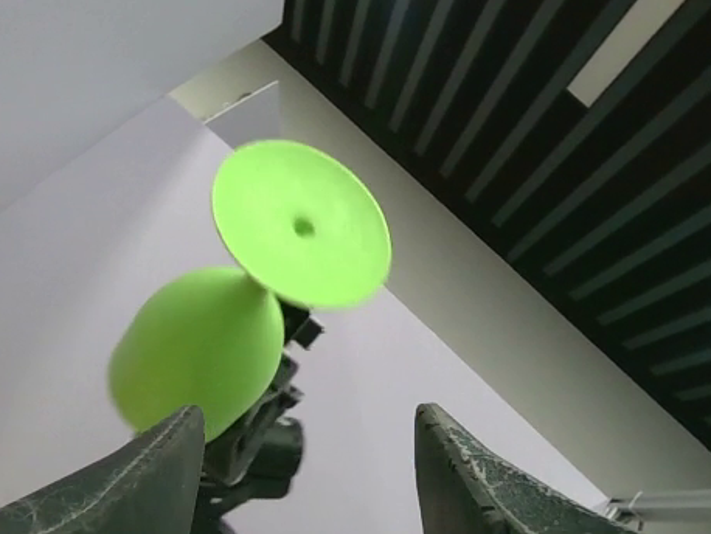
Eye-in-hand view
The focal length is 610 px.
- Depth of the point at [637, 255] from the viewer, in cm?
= 207
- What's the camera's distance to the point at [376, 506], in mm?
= 860
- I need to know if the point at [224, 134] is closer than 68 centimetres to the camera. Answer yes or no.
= No.
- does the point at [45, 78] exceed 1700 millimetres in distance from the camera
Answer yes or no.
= No.
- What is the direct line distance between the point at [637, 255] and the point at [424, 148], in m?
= 0.90
